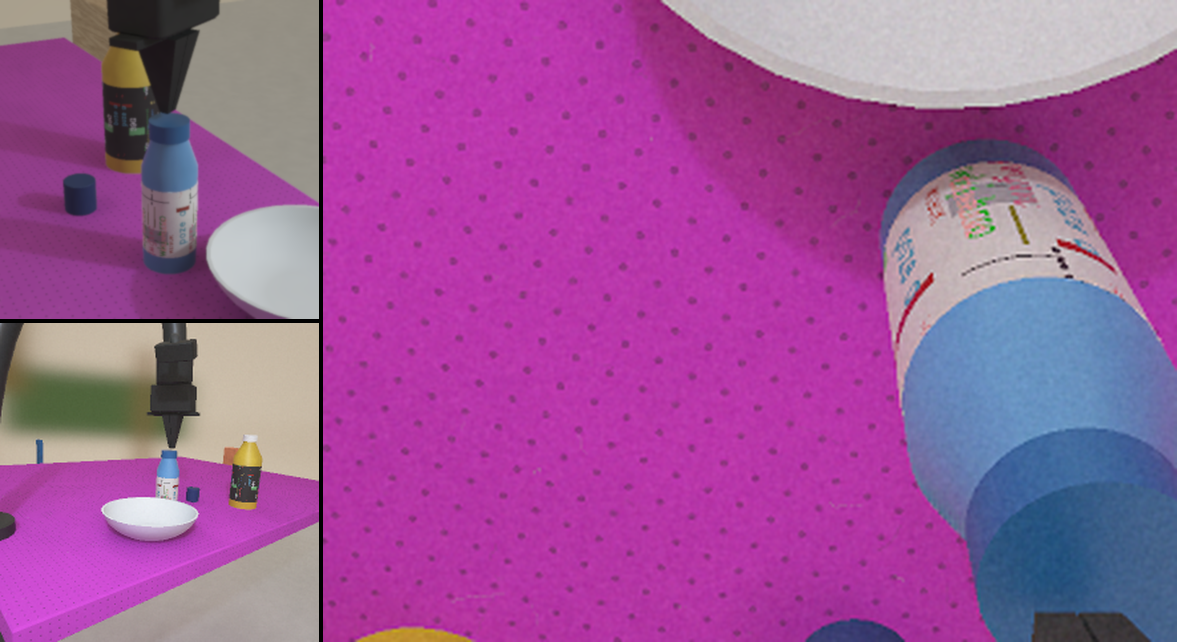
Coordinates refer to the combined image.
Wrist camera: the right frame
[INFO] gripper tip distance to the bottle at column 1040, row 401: 1.2in
